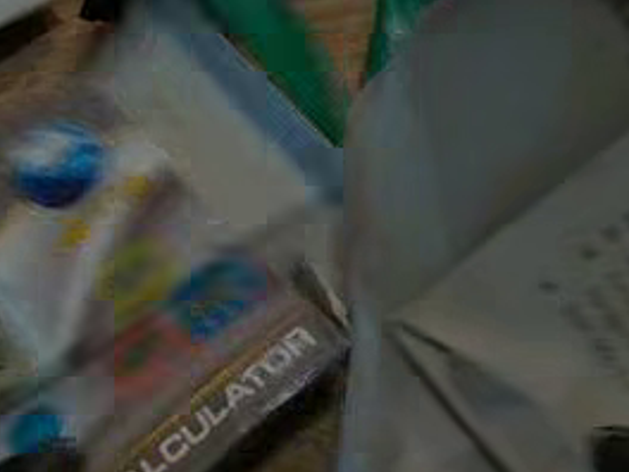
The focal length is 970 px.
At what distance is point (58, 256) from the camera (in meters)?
0.125

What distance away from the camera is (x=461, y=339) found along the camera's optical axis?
11.9 centimetres

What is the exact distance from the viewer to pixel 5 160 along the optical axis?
0.433 ft

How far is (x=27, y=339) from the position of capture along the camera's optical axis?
11.9 centimetres

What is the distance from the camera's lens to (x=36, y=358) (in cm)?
11.8

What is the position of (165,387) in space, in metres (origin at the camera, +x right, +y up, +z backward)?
(-0.018, -0.018, -0.113)

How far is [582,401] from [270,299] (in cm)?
3.9

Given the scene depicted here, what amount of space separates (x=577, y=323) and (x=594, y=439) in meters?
0.027

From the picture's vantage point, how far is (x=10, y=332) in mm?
120

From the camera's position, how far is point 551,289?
122 mm

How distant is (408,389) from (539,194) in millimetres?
32

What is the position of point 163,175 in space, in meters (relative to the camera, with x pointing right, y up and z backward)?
(-0.020, 0.008, -0.129)

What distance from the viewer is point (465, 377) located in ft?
0.382

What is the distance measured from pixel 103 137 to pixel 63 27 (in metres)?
0.069

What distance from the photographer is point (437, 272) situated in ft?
0.410

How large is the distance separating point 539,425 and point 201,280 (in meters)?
0.044

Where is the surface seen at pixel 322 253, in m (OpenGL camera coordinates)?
(0.001, -0.002, -0.124)

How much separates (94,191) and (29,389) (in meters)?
0.028
